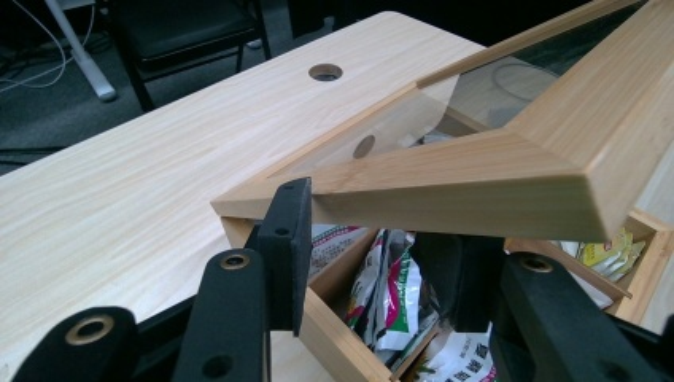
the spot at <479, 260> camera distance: 8.1 centimeters.
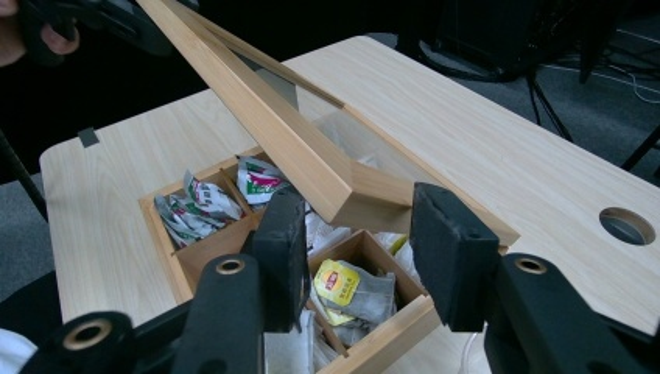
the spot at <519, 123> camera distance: 48.2 centimeters.
